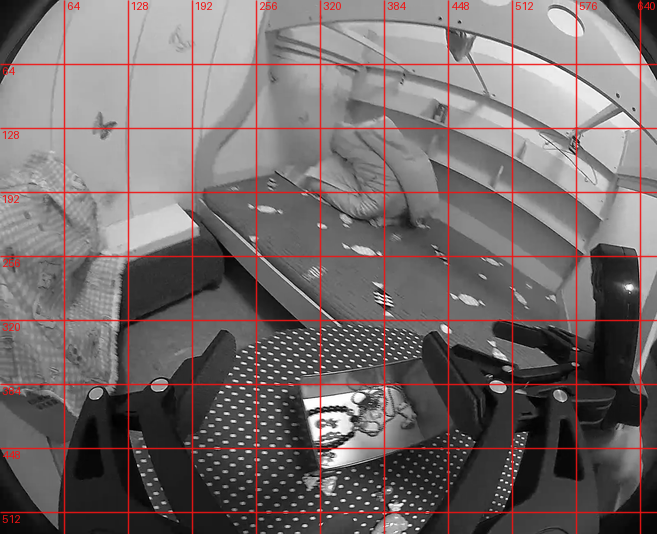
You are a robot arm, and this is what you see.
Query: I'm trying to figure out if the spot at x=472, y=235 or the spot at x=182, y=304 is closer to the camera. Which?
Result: the spot at x=182, y=304
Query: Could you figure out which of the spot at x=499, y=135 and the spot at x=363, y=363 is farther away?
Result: the spot at x=499, y=135
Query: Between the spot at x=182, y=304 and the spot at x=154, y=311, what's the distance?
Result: roughly 0.161 metres
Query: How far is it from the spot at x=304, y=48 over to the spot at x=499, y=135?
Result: roughly 1.267 metres
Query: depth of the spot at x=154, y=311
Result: roughly 1.020 metres
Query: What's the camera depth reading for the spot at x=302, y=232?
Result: roughly 1.085 metres
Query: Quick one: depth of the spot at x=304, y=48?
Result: roughly 1.073 metres
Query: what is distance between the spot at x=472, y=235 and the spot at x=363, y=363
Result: roughly 1.487 metres
